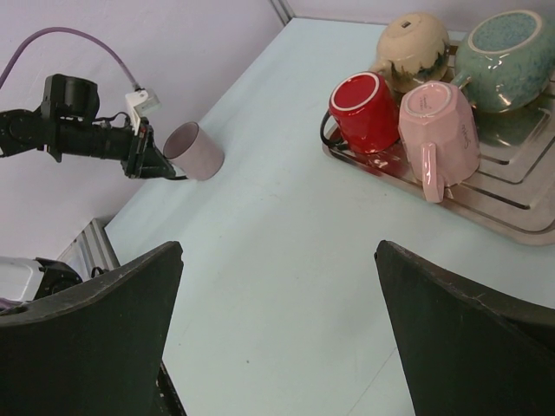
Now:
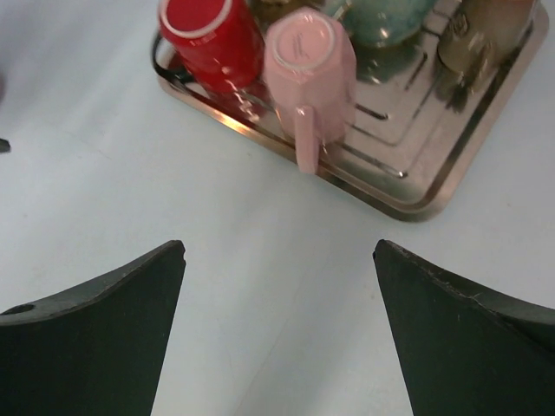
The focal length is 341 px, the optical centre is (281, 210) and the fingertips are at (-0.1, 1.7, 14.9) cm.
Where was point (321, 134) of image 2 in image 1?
[446, 172]
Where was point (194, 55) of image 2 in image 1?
[350, 122]
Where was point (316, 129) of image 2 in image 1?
[440, 164]
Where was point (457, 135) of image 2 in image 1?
out of view
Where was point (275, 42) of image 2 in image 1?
[406, 102]
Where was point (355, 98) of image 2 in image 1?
[476, 147]
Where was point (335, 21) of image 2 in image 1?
[452, 85]
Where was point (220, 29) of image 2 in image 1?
[370, 104]
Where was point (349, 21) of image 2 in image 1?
[471, 92]
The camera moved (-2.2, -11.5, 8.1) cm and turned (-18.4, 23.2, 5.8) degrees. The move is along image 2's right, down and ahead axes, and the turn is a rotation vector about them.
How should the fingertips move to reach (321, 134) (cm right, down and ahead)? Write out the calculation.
In image 1: (446, 172)
Lens distortion: small
With the camera's turn undone = (446, 172) rotated by (18.4, -23.2, -5.8) degrees = (293, 52)
Parallax in y = 52 - 134 = -82 px
Pixels from centre = 52 - 210 = -158 px
Depth = (focal length × move down - pixels from centre × move ahead) / parallax = (341 × (-11.5) - (-158) × 8.1) / (-82) = (-3921.5 - (-1279.8)) / (-82) = -2641.7 / (-82) = 32.2 cm
Right of the camera = (x - centre x) × depth / focal length = (321 - 281) × 32.2 / 341 = 3.8 cm
Down from the camera = (y - centre y) × depth / focal length = (134 - 210) × 32.2 / 341 = -7.2 cm
Offset = (right, down, depth) - fingertips = (3.8, -7.2, 32.2) - (-0.1, 1.7, 14.9) = (3.9, -8.9, 17.3) cm
Between the fingers? no
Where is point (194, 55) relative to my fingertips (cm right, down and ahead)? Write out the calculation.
In image 1: (350, 122)
Lens distortion: small
With the camera's turn undone = (350, 122) rotated by (18.4, -23.2, -5.8) degrees = (192, -13)
Parallax in y = -13 - 55 = -68 px
Pixels from centre = -13 - 210 = -223 px
Depth = (focal length × move down - pixels from centre × move ahead) / parallax = (341 × (-11.5) - (-223) × 8.1) / (-68) = (-3921.5 - (-1806.3)) / (-68) = -2115.2 / (-68) = 31.1 cm
Right of the camera ≈ -8.0 cm
Down from the camera ≈ -14.3 cm
Offset = (right, down, depth) - fingertips = (-8.0, -14.3, 31.1) - (-0.1, 1.7, 14.9) = (-7.9, -16.0, 16.2) cm
Between the fingers? no
